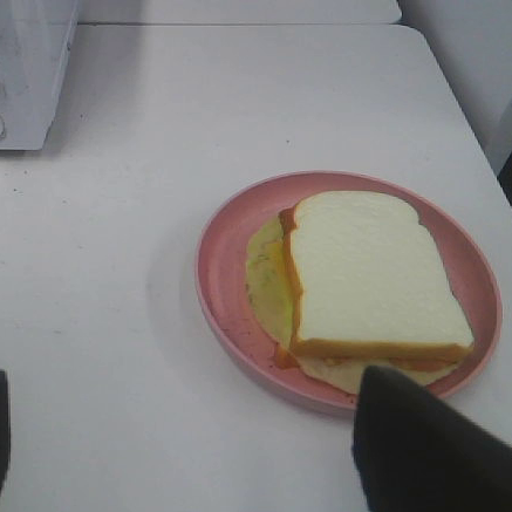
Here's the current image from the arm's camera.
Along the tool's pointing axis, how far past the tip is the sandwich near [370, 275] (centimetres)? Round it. ~25 cm
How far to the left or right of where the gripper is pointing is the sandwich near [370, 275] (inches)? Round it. right: 5 in
